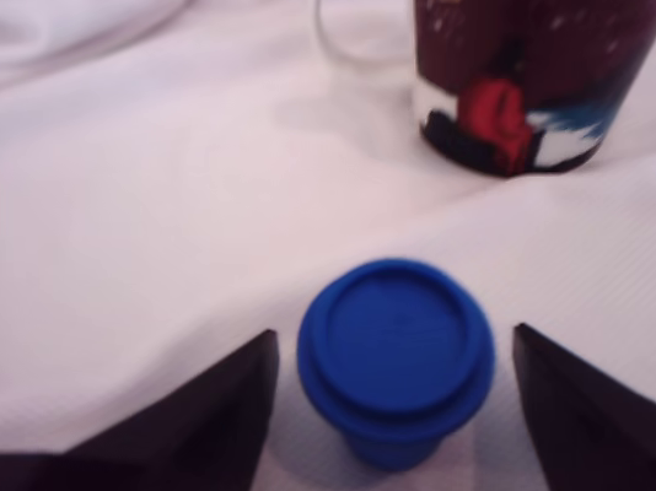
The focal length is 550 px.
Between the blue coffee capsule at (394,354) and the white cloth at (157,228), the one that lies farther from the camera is the white cloth.
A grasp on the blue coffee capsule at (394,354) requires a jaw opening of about 3.5 centimetres.
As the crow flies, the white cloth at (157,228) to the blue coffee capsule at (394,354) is 9.7 centimetres.
